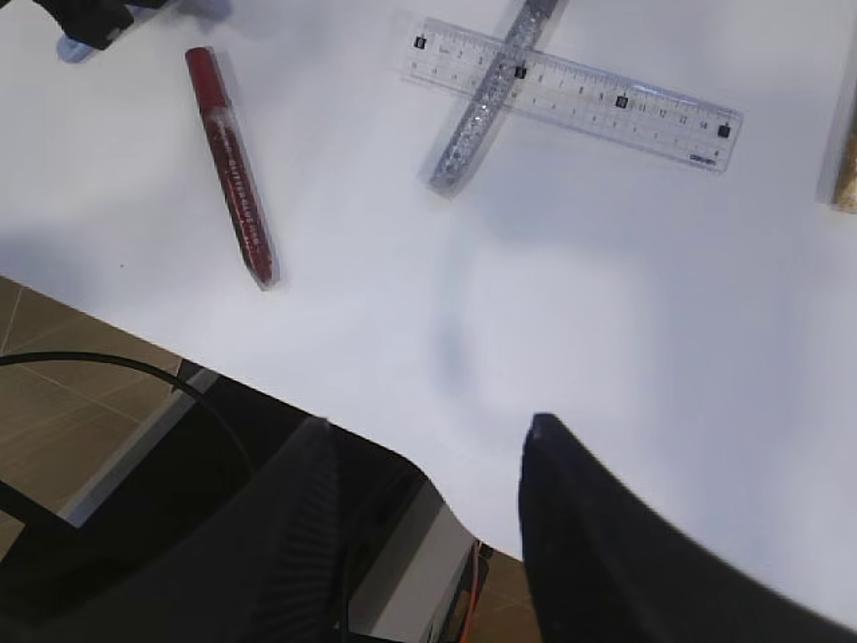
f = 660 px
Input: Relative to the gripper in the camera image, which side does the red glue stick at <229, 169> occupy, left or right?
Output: left
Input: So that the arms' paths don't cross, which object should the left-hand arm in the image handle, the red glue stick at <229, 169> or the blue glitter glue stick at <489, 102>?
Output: the red glue stick
